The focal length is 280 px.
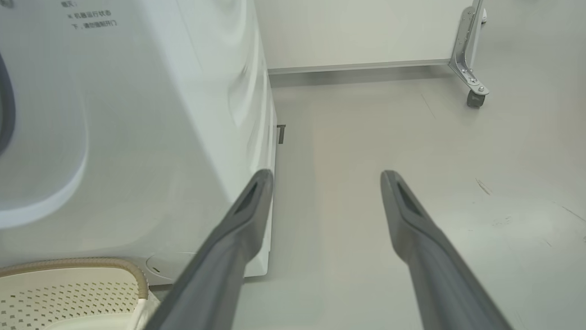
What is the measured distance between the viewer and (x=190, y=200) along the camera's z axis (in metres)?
0.287

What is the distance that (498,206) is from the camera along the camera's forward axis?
1.602 ft

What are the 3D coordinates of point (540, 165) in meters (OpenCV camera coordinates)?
(0.529, 0.001, 0.543)

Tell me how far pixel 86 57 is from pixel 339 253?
412 mm

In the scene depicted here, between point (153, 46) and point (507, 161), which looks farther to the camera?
point (507, 161)

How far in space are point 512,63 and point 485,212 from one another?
0.679 m

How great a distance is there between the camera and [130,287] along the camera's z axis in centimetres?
36.3

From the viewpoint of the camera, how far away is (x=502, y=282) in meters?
0.397

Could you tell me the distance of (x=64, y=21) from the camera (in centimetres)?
16.0

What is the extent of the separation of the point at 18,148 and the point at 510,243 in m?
0.653

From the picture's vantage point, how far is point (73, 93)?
0.203m

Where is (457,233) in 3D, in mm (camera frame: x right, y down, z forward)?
(286, 119, 464)

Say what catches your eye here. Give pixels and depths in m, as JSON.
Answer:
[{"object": "white panel", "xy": [362, 7], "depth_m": 0.680}, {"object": "caster", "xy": [474, 99], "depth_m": 0.695}]

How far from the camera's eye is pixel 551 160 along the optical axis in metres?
0.546

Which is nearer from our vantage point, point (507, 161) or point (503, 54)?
point (507, 161)

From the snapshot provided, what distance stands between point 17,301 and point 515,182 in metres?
0.838

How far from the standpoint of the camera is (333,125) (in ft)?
2.316

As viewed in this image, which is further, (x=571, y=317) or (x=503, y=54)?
(x=503, y=54)
